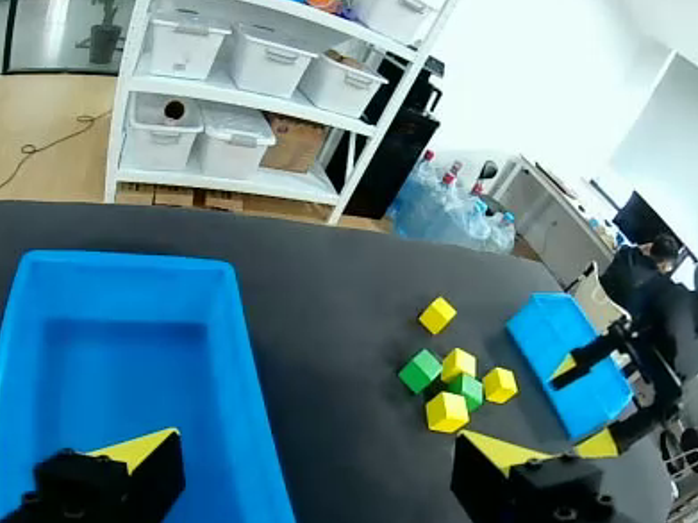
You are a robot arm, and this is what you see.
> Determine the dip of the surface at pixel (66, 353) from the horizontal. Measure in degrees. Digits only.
0
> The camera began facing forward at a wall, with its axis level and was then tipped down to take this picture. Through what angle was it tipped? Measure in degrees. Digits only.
34
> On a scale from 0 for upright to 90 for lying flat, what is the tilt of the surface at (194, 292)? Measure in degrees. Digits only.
3
